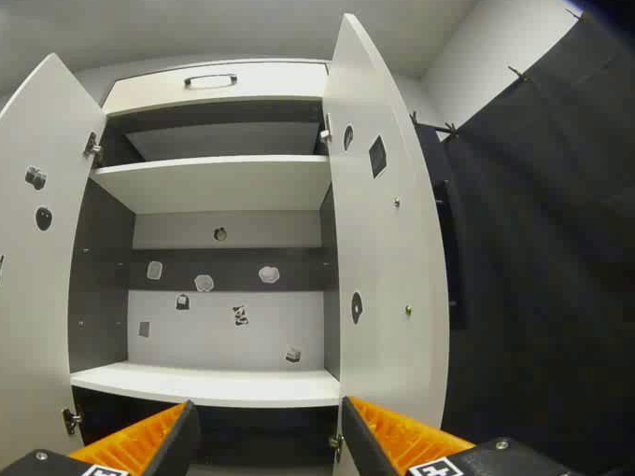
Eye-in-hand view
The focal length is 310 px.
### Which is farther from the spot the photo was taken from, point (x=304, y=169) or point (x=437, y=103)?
point (x=437, y=103)

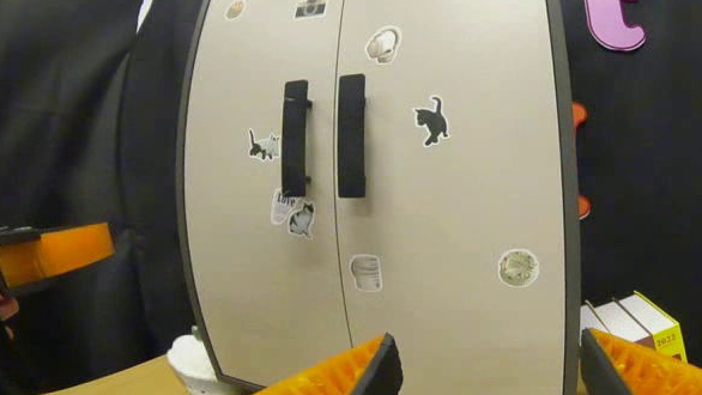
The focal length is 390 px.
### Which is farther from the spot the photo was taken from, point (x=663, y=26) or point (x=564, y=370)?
point (x=663, y=26)

